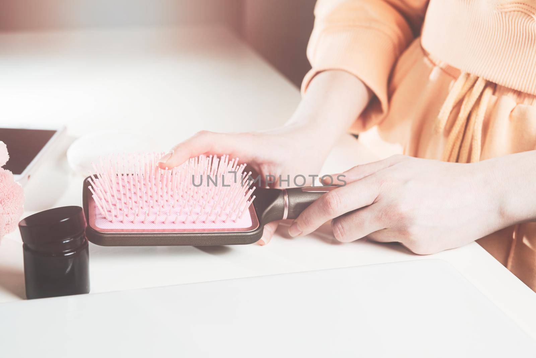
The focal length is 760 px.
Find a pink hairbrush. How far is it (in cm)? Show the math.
Location: (183, 202)
Endpoints: (82, 198), (325, 192)
Size in pixels = sqrt((325 - 82)^2 + (198 - 192)^2) = 243 px
True size ≈ 17.3 cm
Depth = focal length * true size / size in pixels = 760 * 17.3 / 243 = 54.1 cm
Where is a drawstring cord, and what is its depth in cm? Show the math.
Location: (465, 118)
Endpoints: (458, 161), (473, 74)
Size in pixels = sqrt((473 - 458)^2 + (161 - 74)^2) = 88 px
True size ≈ 7.8 cm
Depth = focal length * true size / size in pixels = 760 * 7.8 / 88 = 67.4 cm
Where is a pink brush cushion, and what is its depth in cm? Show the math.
Location: (171, 225)
Endpoints: (94, 223), (252, 223)
Size in pixels = 252 - 94 = 158 px
True size ≈ 11.0 cm
Depth = focal length * true size / size in pixels = 760 * 11.0 / 158 = 52.9 cm
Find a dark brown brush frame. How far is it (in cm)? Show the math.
Location: (189, 238)
Endpoints: (88, 238), (331, 187)
Size in pixels = sqrt((331 - 88)^2 + (238 - 187)^2) = 248 px
True size ≈ 17.3 cm
Depth = focal length * true size / size in pixels = 760 * 17.3 / 248 = 53.0 cm
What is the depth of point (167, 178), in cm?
56.4
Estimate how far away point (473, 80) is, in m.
0.676
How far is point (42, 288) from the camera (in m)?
0.482
